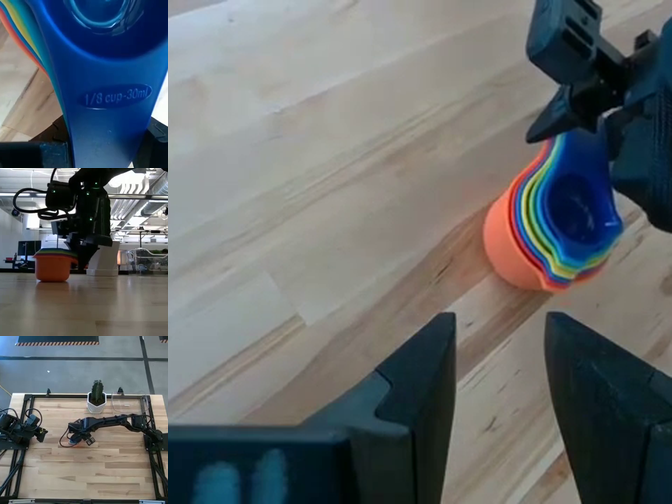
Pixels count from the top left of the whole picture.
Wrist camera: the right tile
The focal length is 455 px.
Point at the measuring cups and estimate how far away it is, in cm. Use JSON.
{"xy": [553, 230], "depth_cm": 28.5}
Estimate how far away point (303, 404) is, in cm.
26.9
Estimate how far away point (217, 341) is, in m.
0.261
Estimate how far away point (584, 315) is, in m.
0.361
